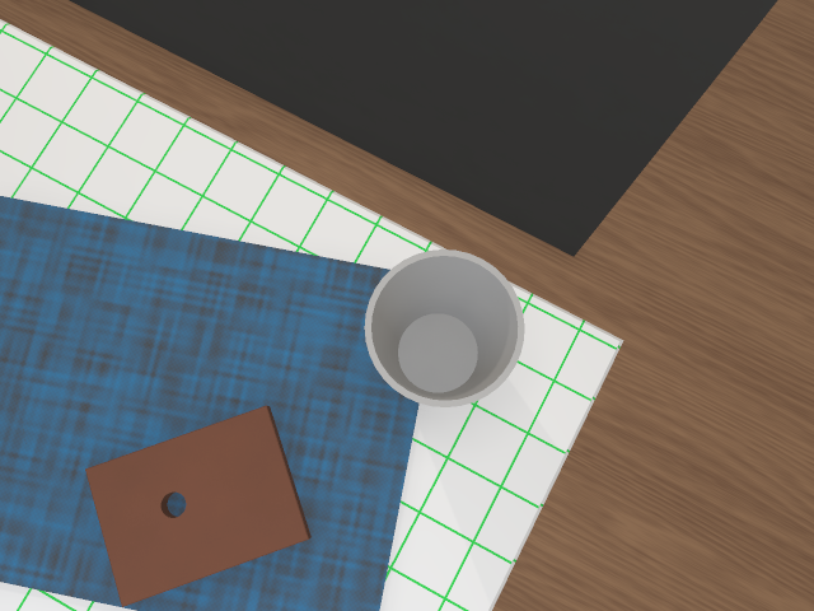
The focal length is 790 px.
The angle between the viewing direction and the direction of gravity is 11°.
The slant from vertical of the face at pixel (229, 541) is 90°.
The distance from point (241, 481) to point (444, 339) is 13.3 centimetres.
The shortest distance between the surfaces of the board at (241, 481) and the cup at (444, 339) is 7.0 centimetres.
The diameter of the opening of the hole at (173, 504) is 1.3 centimetres.
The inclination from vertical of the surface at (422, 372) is 90°.
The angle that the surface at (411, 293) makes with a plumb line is 7°.
